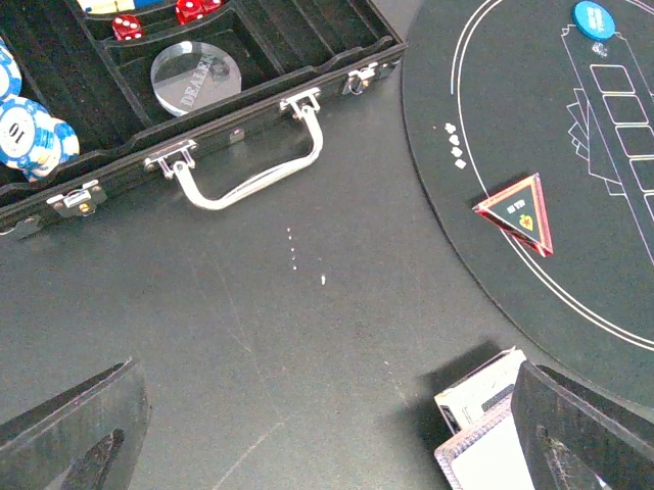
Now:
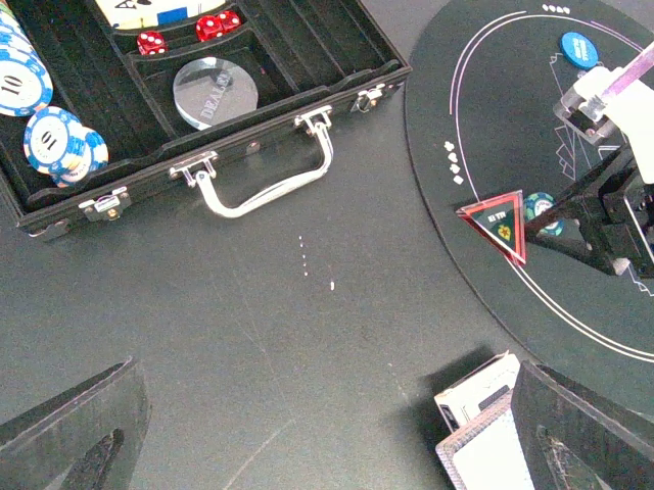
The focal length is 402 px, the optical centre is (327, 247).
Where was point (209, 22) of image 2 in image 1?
[189, 4]
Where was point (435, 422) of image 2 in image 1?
[435, 423]
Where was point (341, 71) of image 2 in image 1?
[331, 51]
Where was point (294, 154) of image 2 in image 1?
[282, 141]
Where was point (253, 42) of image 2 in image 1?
[236, 23]
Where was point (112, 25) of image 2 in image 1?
[85, 9]
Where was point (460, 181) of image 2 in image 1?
[462, 165]
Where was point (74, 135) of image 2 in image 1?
[41, 126]
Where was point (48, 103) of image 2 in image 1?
[18, 94]
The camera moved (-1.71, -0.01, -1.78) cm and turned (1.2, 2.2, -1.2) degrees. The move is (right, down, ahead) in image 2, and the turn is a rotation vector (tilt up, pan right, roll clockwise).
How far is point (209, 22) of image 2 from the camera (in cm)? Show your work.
Match in image 1: (189, 4)
Lens distortion: small
Corrected for the turn = (189, 4) rotated by (-1.2, -2.2, 1.2) degrees = (178, 9)
Disparity in x = 178 - 209 = -31 px
Pixels from centre = 178 - 327 = -149 px
Depth = (focal length * move right - pixels from centre * move ahead) / disparity = (402 * (-1.71) - (-149) * (-1.78)) / (-31) = (-687.42 - 265.22) / (-31) = -952.64 / (-31) = 30.7 cm
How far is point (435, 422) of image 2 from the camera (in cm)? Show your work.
Match in image 1: (435, 423)
Lens distortion: small
Corrected for the turn = (435, 423) rotated by (-1.2, -2.2, 1.2) degrees = (416, 433)
Disparity in x = 416 - 435 = -19 px
Pixels from centre = 416 - 327 = 89 px
Depth = (focal length * move right - pixels from centre * move ahead) / disparity = (402 * (-1.71) - 89 * (-1.78)) / (-19) = (-687.42 - (-158.42)) / (-19) = -529 / (-19) = 27.8 cm
